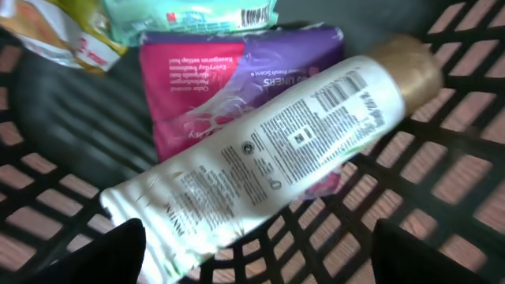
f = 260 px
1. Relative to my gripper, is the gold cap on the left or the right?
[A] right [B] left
[A]
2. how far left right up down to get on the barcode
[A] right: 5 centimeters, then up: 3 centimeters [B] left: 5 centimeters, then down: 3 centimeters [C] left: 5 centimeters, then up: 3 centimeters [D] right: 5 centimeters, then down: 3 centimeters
[A]
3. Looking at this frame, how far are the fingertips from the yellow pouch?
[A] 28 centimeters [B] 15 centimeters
[B]
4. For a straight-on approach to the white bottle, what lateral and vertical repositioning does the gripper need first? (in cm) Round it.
Right: 1 centimeter, then up: 1 centimeter
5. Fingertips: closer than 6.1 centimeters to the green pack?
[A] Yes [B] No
[B]
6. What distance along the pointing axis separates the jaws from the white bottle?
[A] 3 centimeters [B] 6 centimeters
[B]
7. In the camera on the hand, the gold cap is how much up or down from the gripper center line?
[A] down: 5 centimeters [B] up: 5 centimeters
[B]
